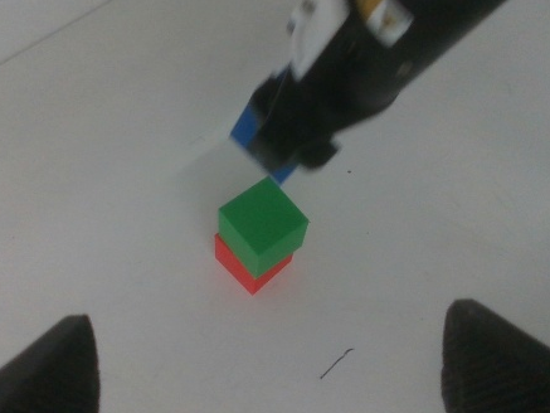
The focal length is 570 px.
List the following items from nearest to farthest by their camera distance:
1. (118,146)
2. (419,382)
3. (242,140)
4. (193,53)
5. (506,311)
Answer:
(242,140) → (419,382) → (506,311) → (118,146) → (193,53)

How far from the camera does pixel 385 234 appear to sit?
0.549 m

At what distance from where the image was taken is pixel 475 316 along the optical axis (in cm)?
10.6

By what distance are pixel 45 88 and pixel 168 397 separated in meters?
0.360

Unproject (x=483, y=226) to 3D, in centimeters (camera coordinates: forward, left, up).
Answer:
(55.7, -20.2, -1.9)

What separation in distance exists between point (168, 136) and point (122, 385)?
10.02 inches

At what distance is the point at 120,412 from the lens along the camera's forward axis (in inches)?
18.13

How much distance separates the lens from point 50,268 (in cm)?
51.8

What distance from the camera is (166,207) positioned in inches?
21.79

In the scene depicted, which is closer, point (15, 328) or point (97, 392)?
point (97, 392)

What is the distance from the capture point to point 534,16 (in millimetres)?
697

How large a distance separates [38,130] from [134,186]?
0.413 ft

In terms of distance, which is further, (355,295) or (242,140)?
(355,295)

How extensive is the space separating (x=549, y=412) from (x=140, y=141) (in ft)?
1.796

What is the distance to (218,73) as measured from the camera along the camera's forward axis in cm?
63.7

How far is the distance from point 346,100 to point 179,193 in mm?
312

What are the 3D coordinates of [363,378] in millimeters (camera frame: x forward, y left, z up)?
(482, -74, -145)

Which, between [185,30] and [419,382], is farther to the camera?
[185,30]

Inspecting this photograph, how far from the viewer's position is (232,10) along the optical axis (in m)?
0.685

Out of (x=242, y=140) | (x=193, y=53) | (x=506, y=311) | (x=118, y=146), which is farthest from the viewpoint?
(x=193, y=53)

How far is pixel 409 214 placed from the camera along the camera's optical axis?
0.560 meters

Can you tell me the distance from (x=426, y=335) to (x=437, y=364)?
2.6 cm

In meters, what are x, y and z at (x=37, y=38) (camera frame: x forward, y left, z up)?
(0.620, 0.260, 0.184)
